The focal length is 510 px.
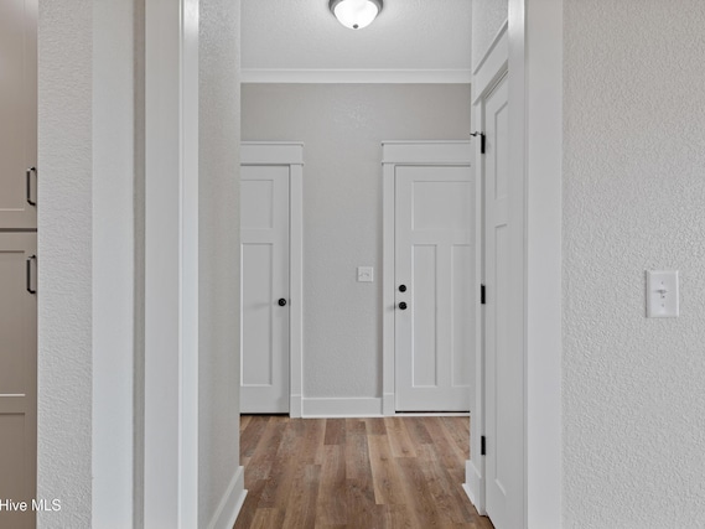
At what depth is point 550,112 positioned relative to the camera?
4.00 feet

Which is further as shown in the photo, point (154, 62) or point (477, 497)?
point (477, 497)

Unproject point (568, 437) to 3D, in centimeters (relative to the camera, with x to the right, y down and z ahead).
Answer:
(52, 42, 124)

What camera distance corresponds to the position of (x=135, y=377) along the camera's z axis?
1.26 meters

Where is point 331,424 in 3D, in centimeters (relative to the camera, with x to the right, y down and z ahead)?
(-15, 114, 362)

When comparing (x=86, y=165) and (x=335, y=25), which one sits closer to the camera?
(x=86, y=165)

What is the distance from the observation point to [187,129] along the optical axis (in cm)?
129

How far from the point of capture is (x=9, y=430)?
4.31 feet

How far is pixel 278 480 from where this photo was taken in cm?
259

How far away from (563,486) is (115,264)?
1188mm

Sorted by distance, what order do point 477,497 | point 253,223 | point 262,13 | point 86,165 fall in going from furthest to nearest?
point 253,223 → point 262,13 → point 477,497 → point 86,165

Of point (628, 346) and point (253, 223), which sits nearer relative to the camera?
point (628, 346)

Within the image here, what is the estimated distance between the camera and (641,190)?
125 cm

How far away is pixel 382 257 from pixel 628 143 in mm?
2614

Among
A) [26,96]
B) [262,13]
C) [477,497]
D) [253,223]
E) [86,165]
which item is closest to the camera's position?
[86,165]

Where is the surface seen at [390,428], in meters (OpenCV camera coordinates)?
(0.26, 1.13, 3.51)

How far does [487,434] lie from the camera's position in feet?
7.26

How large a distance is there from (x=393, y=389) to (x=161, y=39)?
10.0ft

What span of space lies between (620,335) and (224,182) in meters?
1.47

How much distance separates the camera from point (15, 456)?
132cm

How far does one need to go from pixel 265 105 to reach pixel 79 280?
2990 millimetres

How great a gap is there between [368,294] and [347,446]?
45.2 inches

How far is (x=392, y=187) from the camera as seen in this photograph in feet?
12.4
